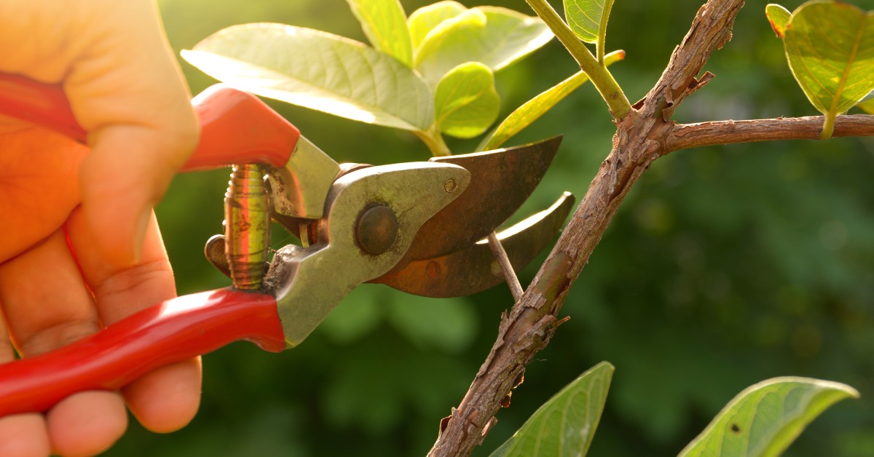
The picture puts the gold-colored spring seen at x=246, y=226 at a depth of 311 mm.
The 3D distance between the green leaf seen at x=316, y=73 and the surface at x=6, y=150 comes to 94 mm.
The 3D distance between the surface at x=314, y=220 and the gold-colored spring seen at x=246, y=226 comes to 23 mm.
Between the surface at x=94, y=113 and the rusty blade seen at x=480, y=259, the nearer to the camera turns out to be the surface at x=94, y=113.
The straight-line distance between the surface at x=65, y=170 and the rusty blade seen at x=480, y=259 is 127 mm.
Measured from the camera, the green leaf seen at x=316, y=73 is 332 mm away.
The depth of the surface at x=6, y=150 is 340 mm.
